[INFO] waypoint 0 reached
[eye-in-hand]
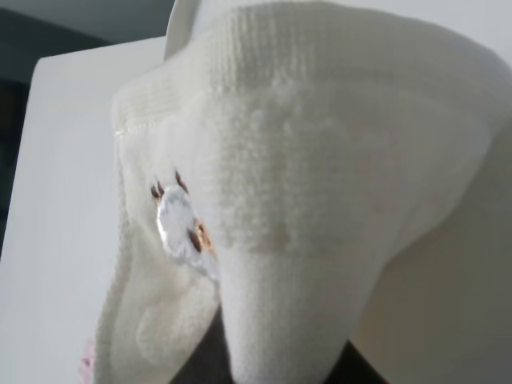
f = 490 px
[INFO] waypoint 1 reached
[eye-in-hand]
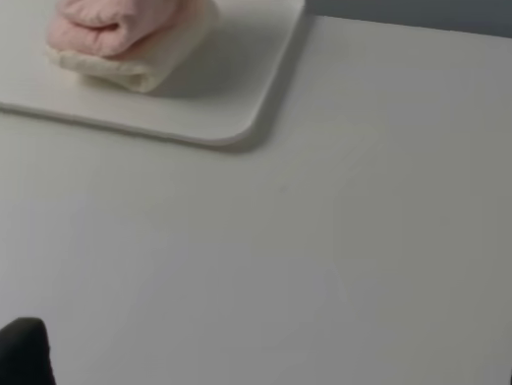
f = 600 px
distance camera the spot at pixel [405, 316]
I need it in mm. 410
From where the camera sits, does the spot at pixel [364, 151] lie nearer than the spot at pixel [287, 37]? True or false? true
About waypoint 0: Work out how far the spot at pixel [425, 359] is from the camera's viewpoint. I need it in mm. 168
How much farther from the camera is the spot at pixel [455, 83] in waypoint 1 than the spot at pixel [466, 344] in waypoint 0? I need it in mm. 401
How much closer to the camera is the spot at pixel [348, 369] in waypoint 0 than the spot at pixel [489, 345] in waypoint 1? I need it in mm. 311
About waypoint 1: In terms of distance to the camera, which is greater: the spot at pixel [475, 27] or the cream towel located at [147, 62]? spot at pixel [475, 27]
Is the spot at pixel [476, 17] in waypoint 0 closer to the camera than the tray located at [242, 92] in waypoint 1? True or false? true
